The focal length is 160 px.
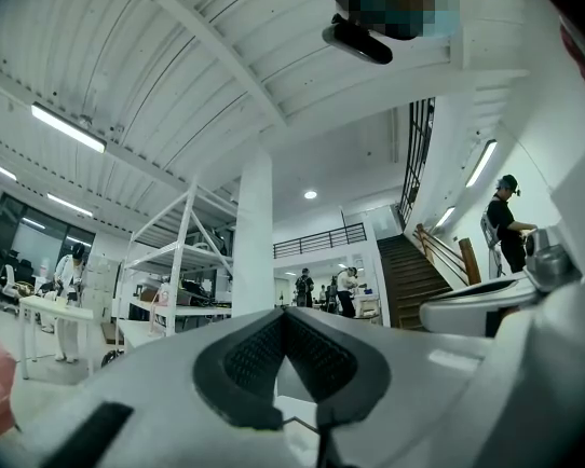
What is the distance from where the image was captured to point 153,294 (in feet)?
3.634

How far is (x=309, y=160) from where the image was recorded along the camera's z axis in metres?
5.476

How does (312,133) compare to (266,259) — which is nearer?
(266,259)

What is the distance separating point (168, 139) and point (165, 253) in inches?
61.89

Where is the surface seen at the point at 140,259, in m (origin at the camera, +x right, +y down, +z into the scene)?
(-1.489, 0.263, 1.219)

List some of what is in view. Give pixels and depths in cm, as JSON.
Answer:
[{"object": "white column", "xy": [253, 237], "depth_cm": 118.4}]

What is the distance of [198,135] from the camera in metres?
1.566

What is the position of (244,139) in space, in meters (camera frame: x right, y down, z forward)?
(-0.564, -1.141, 1.733)

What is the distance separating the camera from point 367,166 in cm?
593.9

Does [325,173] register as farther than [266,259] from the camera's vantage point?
Yes

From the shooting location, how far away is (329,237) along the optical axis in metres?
6.886

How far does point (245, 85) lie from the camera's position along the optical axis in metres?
1.021

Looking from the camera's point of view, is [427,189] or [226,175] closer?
[226,175]

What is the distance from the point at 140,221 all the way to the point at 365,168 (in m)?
7.667

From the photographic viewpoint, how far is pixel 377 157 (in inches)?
218.16

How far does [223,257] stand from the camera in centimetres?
118.8

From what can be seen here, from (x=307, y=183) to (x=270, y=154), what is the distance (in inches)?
203.58

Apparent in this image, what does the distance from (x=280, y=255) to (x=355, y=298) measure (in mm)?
5076
